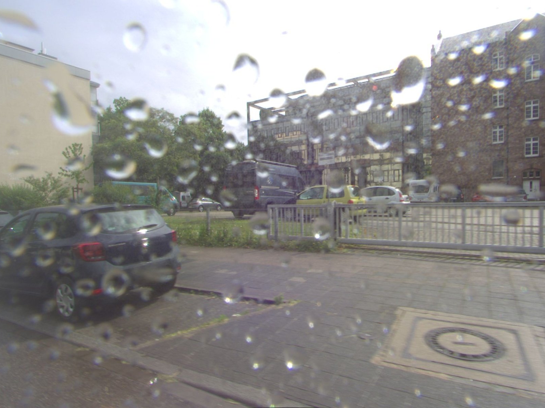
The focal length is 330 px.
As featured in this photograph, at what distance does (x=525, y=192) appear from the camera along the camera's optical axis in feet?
114

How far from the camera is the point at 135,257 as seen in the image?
4.68 metres

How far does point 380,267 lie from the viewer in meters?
6.36

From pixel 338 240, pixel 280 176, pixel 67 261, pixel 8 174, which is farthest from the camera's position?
pixel 8 174

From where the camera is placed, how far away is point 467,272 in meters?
5.82

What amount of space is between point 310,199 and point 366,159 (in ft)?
114

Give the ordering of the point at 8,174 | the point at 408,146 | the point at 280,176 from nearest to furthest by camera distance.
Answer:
1. the point at 280,176
2. the point at 8,174
3. the point at 408,146

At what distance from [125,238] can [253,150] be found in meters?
52.4

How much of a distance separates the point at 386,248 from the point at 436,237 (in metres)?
1.91

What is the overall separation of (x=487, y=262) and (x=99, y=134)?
43.5m

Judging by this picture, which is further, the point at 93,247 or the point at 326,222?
the point at 326,222

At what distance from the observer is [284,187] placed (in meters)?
16.0

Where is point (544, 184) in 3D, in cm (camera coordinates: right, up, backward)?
(2820, 193, -3355)

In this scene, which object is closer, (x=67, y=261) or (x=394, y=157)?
(x=67, y=261)

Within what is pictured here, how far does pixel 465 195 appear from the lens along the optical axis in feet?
114

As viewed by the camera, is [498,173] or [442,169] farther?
[442,169]

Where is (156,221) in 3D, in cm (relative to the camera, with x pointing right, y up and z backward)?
(-188, -28, -551)

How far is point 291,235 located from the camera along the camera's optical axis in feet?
34.6

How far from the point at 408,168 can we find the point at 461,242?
3700 centimetres

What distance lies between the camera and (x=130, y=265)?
4597 mm

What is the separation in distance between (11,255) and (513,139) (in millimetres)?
43039

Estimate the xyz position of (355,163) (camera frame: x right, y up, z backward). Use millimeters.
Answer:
(11501, 5376, -46082)

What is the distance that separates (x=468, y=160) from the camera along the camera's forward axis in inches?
1504
